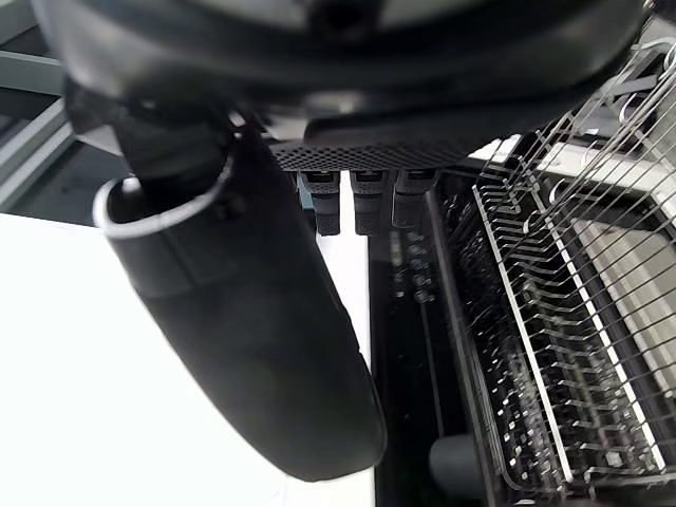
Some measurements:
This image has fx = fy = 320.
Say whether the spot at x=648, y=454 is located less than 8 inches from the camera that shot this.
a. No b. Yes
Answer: a
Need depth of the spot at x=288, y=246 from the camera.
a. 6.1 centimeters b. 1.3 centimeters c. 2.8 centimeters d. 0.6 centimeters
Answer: a
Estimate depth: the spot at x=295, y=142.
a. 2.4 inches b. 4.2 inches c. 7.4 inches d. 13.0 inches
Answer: a
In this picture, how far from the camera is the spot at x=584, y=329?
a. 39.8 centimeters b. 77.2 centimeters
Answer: a
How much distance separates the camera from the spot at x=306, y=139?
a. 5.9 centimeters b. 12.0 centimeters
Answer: a
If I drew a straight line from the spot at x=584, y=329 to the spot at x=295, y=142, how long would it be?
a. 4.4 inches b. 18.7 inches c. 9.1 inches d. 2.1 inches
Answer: b
